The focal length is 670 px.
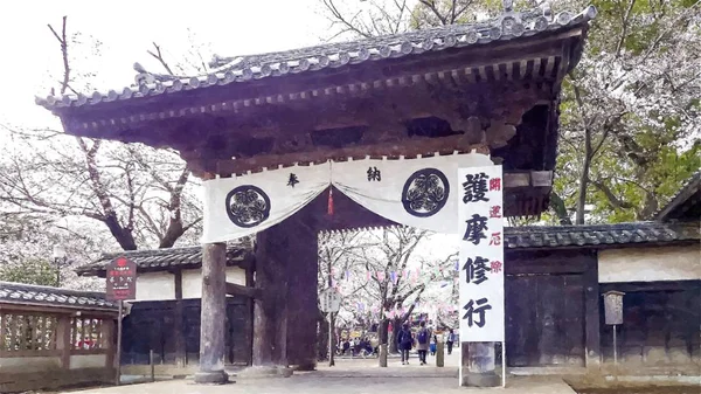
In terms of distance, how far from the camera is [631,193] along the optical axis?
2117 cm

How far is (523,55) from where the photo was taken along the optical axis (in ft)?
24.9

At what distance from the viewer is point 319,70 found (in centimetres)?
826

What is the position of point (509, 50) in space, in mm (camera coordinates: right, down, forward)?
(1804, -1652, 7598)

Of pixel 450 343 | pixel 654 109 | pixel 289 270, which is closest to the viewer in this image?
pixel 289 270

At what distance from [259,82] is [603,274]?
21.8 feet

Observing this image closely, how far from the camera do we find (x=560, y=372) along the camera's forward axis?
11.1 metres

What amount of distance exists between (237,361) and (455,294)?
74.2 feet

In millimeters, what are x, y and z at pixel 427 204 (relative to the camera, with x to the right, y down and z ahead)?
(1012, 93, 8883)

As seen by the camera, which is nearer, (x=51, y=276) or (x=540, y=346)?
(x=540, y=346)

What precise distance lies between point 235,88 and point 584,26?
439 centimetres

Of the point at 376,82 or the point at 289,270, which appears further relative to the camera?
the point at 289,270

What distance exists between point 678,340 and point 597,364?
132 cm

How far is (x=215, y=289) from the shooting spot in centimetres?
990

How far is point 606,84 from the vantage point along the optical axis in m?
18.0

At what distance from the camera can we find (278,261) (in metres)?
11.7

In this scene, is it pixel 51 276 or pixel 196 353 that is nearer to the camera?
pixel 196 353

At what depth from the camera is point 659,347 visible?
10922 mm

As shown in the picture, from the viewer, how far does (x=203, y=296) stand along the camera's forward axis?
9.95 metres

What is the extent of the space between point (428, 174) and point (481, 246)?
50.0 inches

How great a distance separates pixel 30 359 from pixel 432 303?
26821 millimetres

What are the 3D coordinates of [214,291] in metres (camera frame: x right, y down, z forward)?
(-2.00, 1.39, 9.89)

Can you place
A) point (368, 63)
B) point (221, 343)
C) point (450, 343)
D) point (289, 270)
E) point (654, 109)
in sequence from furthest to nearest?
1. point (450, 343)
2. point (654, 109)
3. point (289, 270)
4. point (221, 343)
5. point (368, 63)
